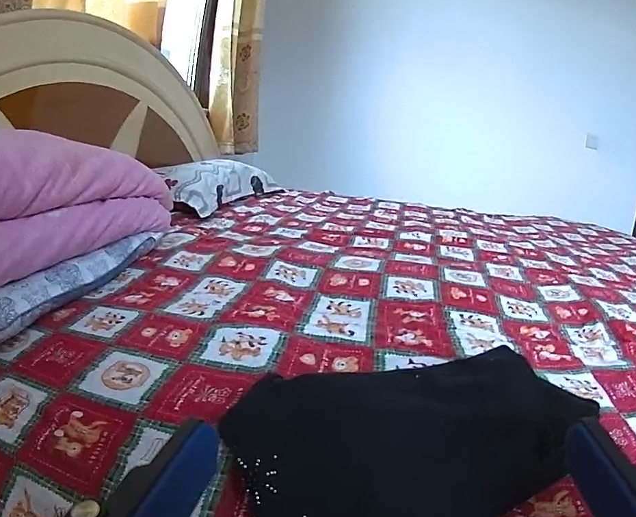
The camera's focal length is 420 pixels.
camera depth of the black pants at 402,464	248 mm
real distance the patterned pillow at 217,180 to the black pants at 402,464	1028 mm
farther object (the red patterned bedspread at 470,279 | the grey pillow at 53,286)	the red patterned bedspread
